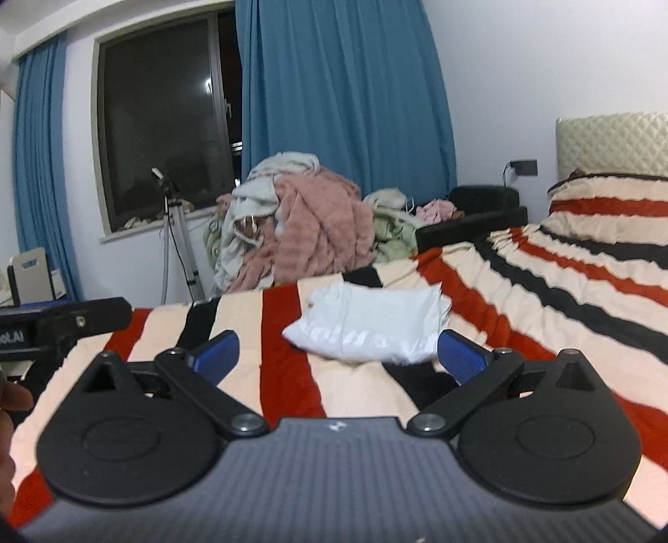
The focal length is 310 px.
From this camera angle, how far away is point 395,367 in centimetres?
44.7

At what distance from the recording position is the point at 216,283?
1.41 meters

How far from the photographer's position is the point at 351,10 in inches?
63.61

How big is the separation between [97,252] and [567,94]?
2856 mm

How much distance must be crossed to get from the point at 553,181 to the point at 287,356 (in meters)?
1.49

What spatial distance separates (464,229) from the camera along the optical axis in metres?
1.32

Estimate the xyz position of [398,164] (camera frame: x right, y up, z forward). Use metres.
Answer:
(0.385, 0.625, 1.952)

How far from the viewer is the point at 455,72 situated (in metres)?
1.71

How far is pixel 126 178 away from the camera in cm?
166.5

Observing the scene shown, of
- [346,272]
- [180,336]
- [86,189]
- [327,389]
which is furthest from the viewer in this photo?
[86,189]

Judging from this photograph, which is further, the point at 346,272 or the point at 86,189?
the point at 86,189

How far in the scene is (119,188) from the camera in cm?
165.9

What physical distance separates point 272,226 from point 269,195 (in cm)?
14.3

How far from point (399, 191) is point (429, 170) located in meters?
0.36

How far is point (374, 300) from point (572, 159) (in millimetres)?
1123

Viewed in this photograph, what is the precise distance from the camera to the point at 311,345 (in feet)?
1.67

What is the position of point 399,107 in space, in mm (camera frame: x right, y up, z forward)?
(399, 1010, 1855)

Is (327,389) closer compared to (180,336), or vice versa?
(327,389)

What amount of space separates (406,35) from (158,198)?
2.04m

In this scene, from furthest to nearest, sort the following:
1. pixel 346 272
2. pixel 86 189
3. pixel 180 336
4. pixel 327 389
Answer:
pixel 86 189, pixel 346 272, pixel 180 336, pixel 327 389

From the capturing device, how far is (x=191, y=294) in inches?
60.57

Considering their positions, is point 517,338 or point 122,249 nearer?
point 517,338

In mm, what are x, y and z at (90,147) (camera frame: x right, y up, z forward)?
(-1667, 753, 1467)
